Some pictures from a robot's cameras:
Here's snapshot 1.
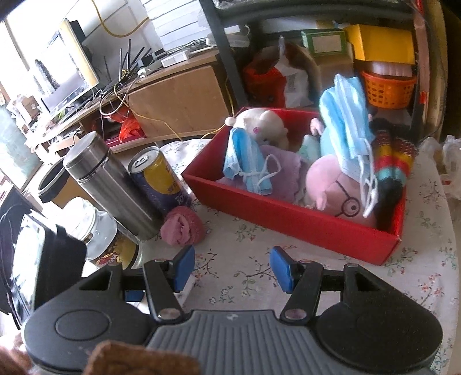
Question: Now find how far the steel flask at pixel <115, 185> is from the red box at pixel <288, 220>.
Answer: 22.0 cm

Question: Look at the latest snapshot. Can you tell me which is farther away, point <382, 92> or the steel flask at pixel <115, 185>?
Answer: point <382, 92>

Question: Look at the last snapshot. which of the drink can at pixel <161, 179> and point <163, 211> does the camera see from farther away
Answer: point <163, 211>

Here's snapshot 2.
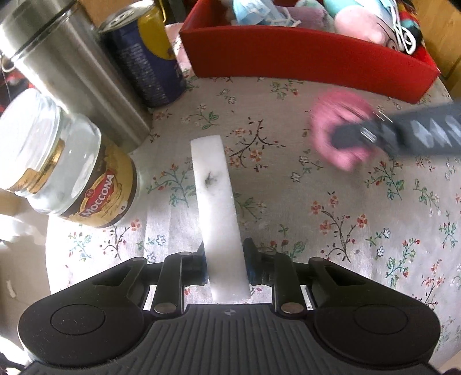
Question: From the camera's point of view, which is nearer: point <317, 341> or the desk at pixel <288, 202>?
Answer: point <317, 341>

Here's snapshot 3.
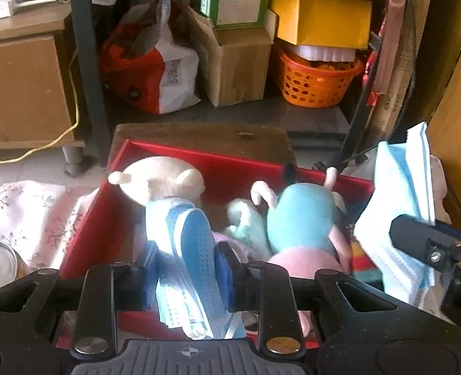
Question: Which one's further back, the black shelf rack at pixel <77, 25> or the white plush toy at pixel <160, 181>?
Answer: the black shelf rack

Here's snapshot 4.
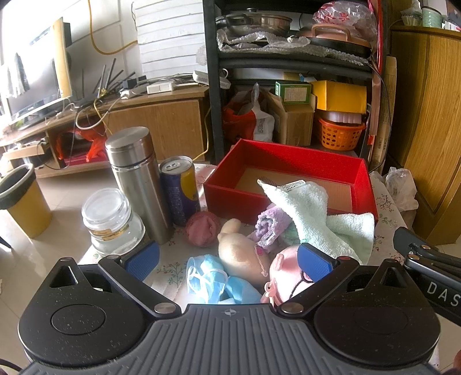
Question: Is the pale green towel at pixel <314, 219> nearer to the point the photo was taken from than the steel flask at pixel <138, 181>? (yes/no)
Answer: yes

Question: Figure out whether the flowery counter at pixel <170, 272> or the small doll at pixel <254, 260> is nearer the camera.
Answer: the small doll

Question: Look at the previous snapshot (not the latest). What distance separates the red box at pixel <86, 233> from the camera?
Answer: 26.8 cm

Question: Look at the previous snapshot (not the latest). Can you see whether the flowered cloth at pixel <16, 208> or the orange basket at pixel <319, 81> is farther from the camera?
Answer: the orange basket

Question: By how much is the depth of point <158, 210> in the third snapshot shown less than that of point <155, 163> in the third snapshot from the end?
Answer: 7.0 cm

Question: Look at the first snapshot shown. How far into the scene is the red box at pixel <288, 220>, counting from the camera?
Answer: 23.0 cm

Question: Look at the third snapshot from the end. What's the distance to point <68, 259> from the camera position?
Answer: 19.6 cm

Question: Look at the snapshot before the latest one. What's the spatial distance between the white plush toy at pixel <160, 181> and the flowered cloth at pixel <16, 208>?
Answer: 20.2 cm

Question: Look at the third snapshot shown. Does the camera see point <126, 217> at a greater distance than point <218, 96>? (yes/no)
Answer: no

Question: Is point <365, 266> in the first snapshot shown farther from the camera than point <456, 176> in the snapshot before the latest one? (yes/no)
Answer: no

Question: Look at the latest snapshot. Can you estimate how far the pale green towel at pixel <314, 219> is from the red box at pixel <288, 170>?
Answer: 29.1 cm

